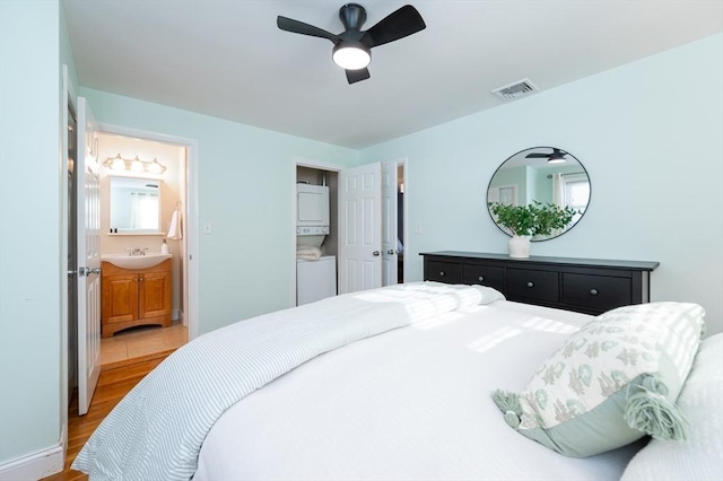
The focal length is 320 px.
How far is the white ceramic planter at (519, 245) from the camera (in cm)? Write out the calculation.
Edge pixels: (519, 235), (519, 258)
True size: about 18.1 cm
Size in pixels = 258 - 235 = 23 px
Depth = focal length * true size / size in pixels = 320 * 18.1 / 23 = 251.8 cm
